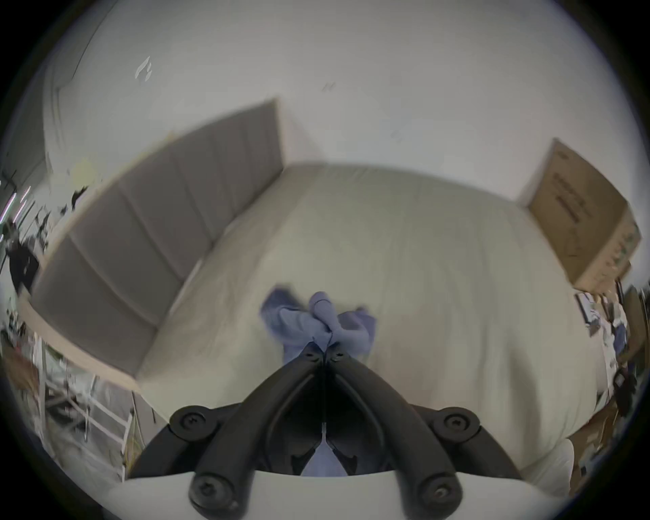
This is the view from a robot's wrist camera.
**Which lies at a shorter distance from the camera: the point at (362, 380) or the point at (482, 332)?**
the point at (362, 380)

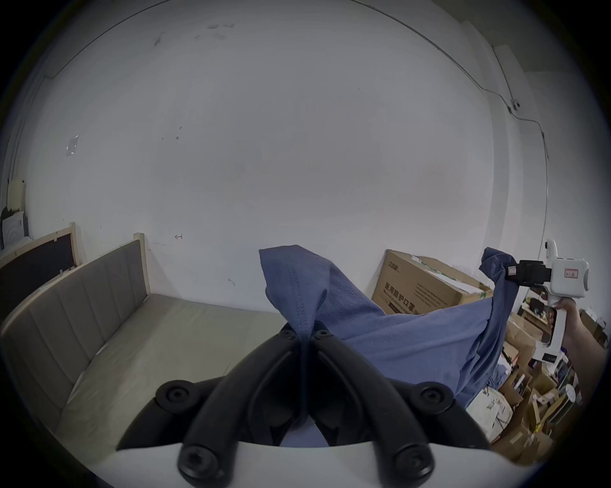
**Which lies at a shorter distance from the camera: the point at (269, 182) or the point at (339, 229)?**
the point at (269, 182)

